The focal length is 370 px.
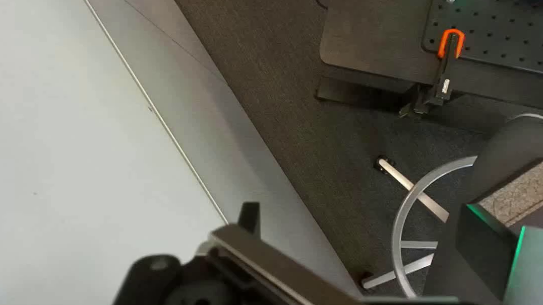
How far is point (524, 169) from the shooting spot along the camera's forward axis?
1.648 ft

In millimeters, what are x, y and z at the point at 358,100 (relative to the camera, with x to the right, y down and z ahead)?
(293, -174, 1230)

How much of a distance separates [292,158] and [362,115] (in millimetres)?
288

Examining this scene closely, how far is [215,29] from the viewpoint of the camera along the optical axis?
1.353 meters

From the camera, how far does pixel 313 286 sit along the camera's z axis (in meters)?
0.087

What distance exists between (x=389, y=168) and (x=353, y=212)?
21.1 centimetres

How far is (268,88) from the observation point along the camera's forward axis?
4.334ft

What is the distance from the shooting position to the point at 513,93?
527mm

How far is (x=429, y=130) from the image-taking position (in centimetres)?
124.1

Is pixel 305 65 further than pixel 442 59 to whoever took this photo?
Yes

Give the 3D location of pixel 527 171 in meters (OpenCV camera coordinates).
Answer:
(0.353, 0.027, 0.493)

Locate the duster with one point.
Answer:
(526, 193)

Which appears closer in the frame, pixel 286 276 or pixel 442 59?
pixel 286 276

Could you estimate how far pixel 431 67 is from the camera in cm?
54.5

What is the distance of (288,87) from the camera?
1311 millimetres

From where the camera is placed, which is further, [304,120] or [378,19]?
[304,120]

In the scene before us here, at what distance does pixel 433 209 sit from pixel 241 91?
29.68 inches

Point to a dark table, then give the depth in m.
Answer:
(379, 32), 0.557 m

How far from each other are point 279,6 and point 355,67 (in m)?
0.856
